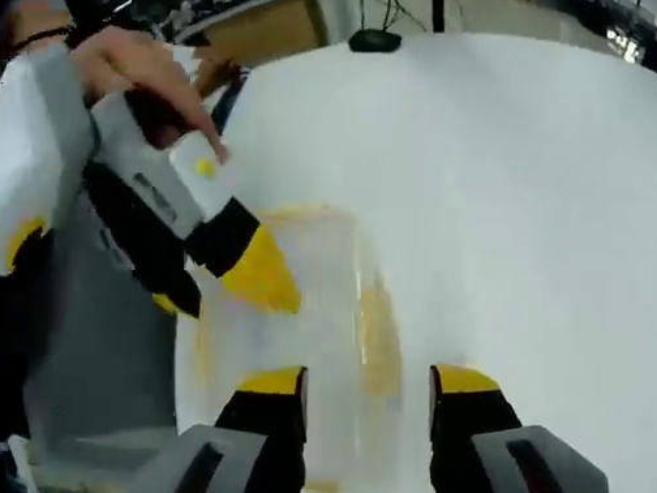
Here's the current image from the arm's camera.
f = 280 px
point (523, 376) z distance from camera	15.3 centimeters
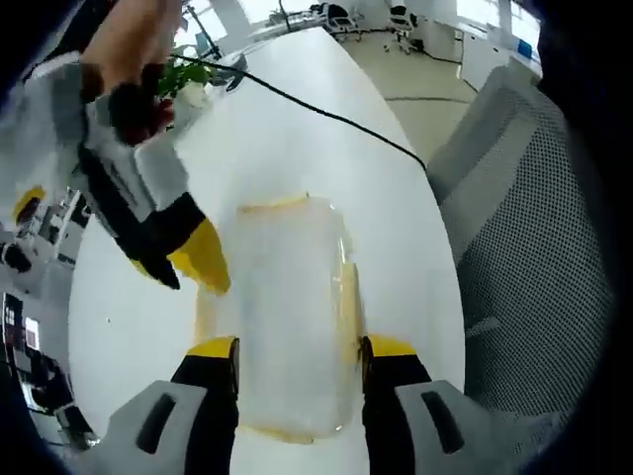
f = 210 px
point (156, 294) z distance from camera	25.8 centimeters
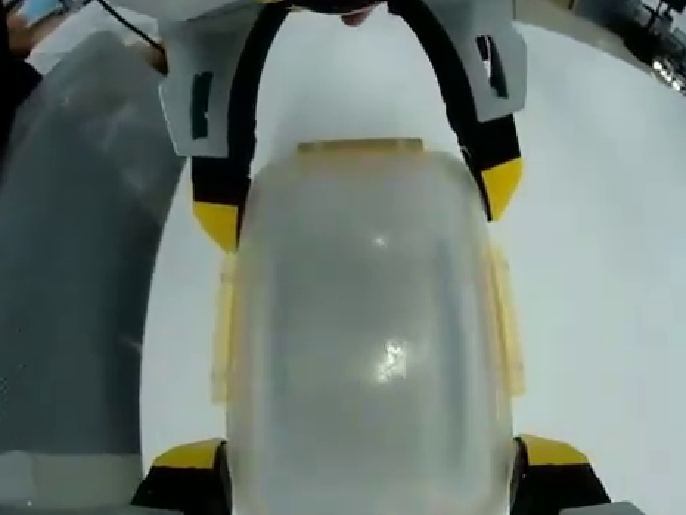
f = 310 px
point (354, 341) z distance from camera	10.8 centimeters
